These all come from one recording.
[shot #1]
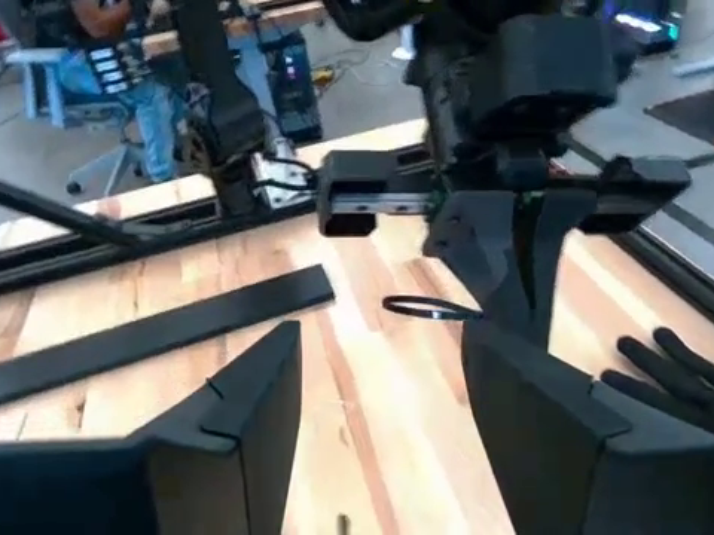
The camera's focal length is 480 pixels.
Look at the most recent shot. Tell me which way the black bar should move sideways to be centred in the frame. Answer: right
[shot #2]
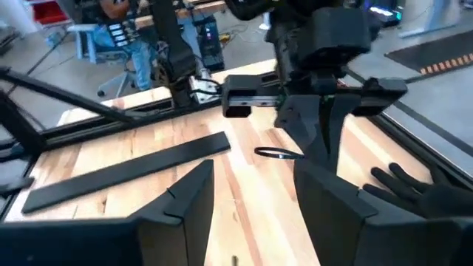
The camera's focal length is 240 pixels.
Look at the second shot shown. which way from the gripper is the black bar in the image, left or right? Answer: left
